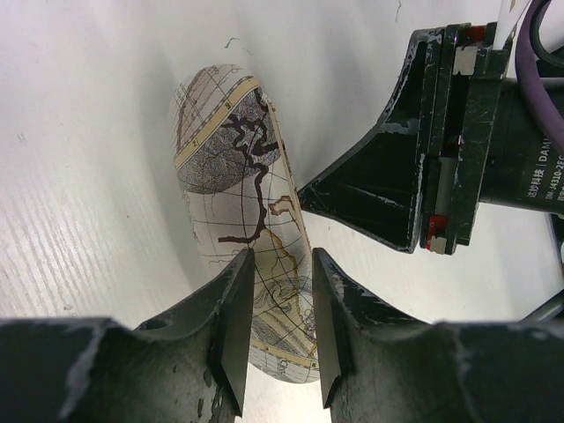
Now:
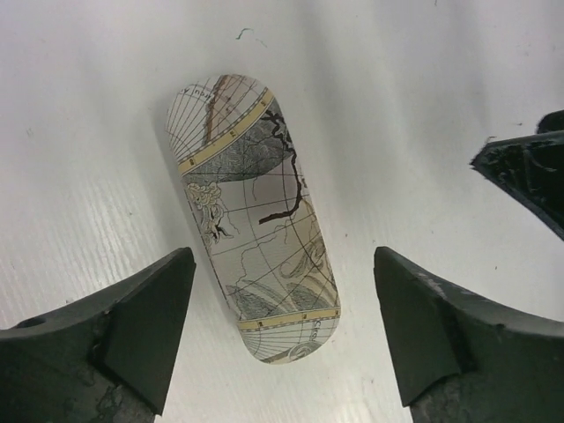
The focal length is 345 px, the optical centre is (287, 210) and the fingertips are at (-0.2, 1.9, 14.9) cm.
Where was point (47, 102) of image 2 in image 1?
[35, 105]
